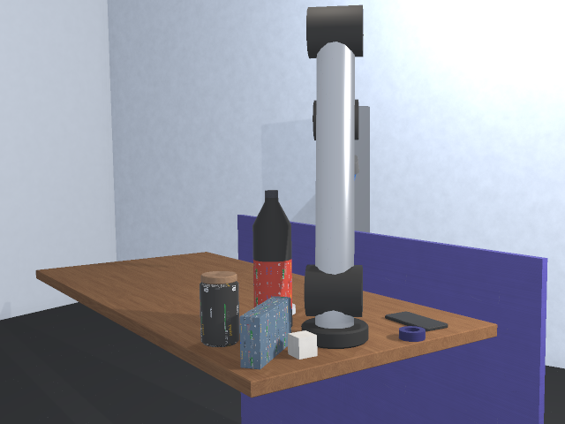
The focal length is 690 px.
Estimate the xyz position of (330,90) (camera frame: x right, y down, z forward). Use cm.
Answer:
(10.1, -25.4, 144.5)

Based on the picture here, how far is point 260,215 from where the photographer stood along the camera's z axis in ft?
5.069

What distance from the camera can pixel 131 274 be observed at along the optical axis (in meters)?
2.263

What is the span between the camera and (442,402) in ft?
6.353

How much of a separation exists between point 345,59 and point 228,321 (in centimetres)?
59.6

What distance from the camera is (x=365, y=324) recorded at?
1.451 m

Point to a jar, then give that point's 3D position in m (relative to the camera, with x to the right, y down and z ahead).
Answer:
(219, 308), at (-0.129, 0.197, 1.408)

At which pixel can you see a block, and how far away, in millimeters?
[302, 344], 1334 millimeters

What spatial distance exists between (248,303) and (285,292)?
293mm

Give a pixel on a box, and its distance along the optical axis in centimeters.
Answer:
[265, 331], 129.5 centimeters

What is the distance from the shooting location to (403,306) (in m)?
1.756

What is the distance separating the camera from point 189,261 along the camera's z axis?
8.183ft

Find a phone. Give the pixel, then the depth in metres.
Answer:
(416, 321), 1.581 metres

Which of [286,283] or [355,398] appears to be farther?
[355,398]

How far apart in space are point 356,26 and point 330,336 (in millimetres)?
637

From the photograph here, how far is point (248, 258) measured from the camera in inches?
108.76

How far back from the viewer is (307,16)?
1.453 metres

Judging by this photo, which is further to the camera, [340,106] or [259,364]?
[340,106]

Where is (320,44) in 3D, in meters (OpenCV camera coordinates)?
(0.079, -0.353, 1.457)

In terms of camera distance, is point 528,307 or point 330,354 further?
point 528,307

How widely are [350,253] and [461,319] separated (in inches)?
14.89
